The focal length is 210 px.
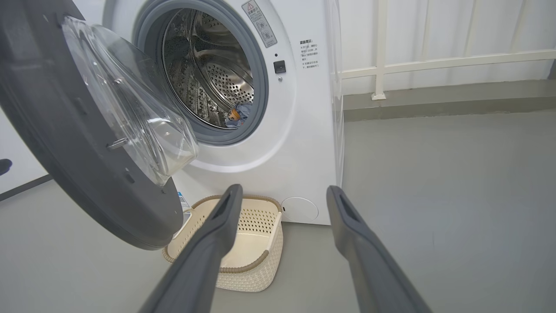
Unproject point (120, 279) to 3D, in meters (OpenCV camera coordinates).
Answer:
(-0.458, 0.358, 0.603)

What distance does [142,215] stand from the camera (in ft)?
0.79

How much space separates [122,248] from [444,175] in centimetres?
109.1

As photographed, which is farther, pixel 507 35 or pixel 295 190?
pixel 507 35

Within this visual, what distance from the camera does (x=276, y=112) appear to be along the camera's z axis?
0.46 meters

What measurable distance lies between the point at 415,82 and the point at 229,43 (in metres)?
1.00

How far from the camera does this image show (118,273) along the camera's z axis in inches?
24.49

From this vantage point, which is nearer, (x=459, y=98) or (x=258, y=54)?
(x=258, y=54)

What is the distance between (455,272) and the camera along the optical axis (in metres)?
0.43

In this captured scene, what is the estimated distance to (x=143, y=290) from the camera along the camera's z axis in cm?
55.9

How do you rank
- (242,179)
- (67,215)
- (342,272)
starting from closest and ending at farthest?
(342,272), (242,179), (67,215)

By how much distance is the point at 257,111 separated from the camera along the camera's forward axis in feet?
1.53

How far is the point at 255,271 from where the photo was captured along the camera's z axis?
414 mm

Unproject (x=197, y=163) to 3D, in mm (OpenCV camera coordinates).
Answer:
(-221, 19, 593)

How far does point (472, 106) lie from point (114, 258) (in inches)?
62.24

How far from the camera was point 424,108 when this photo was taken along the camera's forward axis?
1.04m

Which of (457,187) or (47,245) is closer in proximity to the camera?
(457,187)

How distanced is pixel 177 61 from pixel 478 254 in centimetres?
88.8

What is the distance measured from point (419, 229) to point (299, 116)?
0.43 meters

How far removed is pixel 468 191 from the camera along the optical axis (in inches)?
23.64

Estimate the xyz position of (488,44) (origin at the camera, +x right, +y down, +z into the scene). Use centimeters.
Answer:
(94.3, -50.2, 89.9)

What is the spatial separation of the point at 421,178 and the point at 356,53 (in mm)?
687

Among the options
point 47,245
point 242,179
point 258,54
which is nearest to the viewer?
point 258,54
